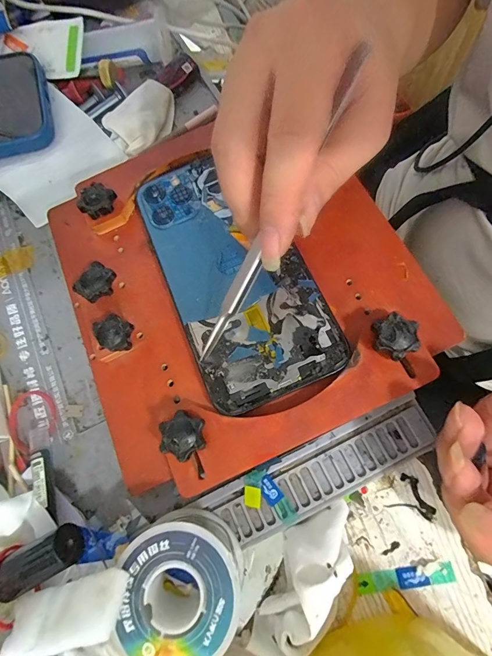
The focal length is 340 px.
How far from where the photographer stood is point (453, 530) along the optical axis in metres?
0.17

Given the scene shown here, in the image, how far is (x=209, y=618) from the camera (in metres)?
0.14

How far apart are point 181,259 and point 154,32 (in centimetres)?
20.3

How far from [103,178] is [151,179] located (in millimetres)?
33

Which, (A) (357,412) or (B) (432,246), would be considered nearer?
(A) (357,412)

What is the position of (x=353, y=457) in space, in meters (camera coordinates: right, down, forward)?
(0.057, 0.069, 0.181)

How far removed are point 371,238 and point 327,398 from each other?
9.8cm

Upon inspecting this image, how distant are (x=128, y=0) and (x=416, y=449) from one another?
412 mm

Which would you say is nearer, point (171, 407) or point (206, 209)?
point (171, 407)

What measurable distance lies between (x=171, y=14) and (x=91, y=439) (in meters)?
0.37

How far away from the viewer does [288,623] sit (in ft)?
0.49

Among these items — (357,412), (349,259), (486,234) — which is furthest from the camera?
(486,234)

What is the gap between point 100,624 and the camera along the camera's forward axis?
4.80 inches

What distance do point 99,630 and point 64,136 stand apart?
289 mm

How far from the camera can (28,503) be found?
0.17 metres

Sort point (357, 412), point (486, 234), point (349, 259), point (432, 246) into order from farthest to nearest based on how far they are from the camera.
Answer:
point (432, 246) → point (486, 234) → point (349, 259) → point (357, 412)

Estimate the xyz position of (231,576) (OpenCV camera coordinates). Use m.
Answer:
(-0.006, 0.102, 0.141)

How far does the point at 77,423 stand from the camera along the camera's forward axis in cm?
19.9

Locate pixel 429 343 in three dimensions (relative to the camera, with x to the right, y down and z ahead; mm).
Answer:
(97, 8, 181)

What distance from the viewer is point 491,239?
0.28 metres

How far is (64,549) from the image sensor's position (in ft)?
0.48

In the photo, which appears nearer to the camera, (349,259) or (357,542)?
(357,542)

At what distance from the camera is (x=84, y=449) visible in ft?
0.64
